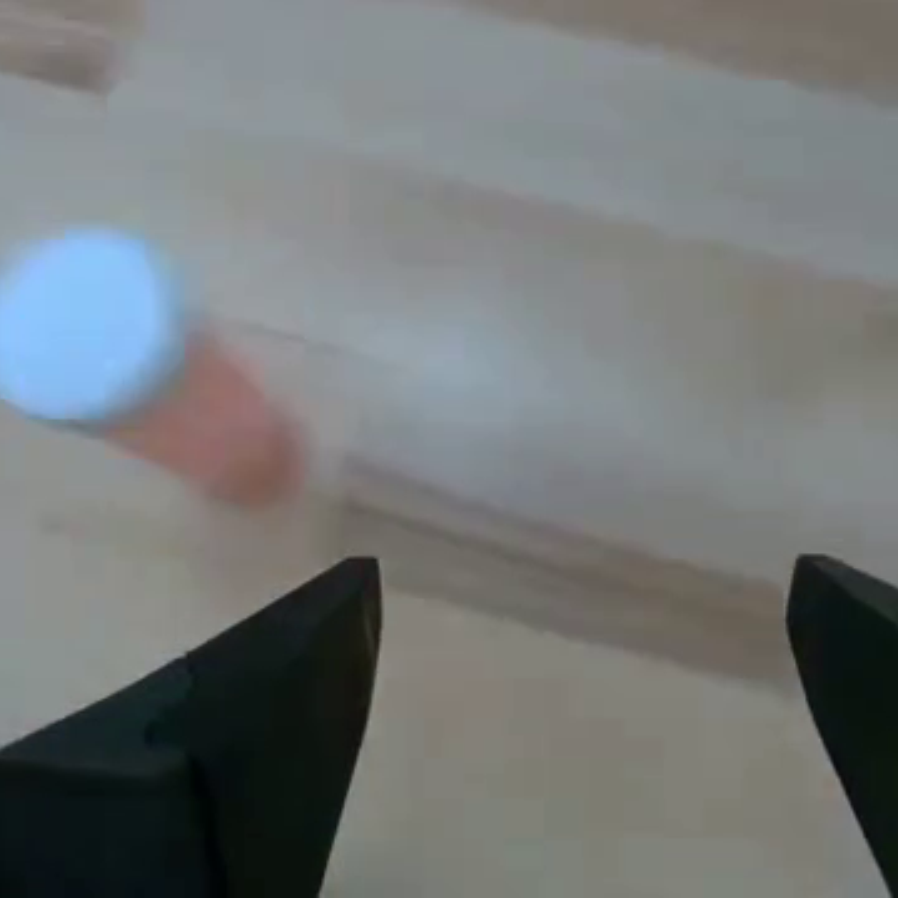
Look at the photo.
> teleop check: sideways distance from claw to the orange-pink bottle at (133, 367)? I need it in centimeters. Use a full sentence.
The lateral offset of the orange-pink bottle at (133, 367) from the gripper fingertips is 6.0 cm to the left.
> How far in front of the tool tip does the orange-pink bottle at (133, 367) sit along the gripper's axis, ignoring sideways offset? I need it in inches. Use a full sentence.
In the gripper's forward direction, the gap from the tips to the orange-pink bottle at (133, 367) measures 0.2 in.
